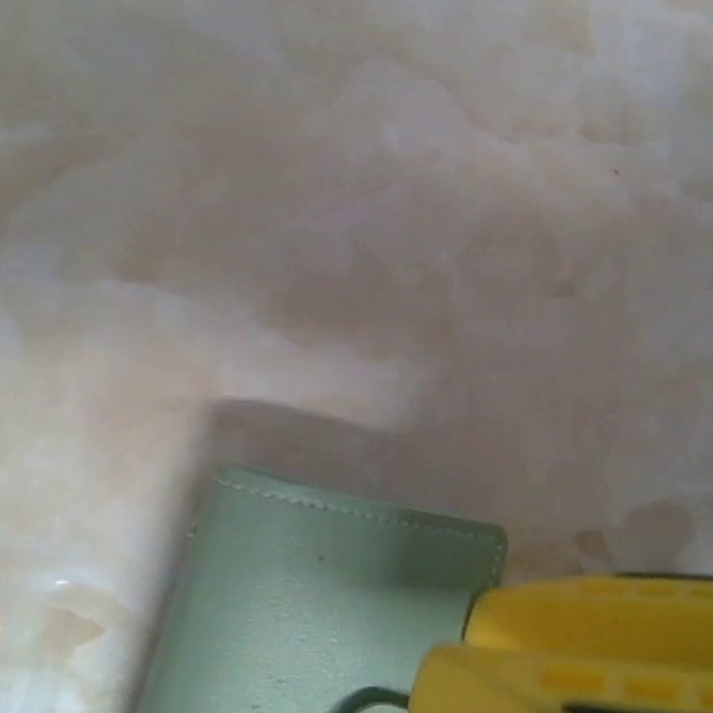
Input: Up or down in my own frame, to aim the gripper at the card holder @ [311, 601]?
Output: down
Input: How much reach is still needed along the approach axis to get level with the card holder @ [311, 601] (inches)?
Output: roughly 1.7 inches
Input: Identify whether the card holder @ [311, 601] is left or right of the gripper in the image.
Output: left
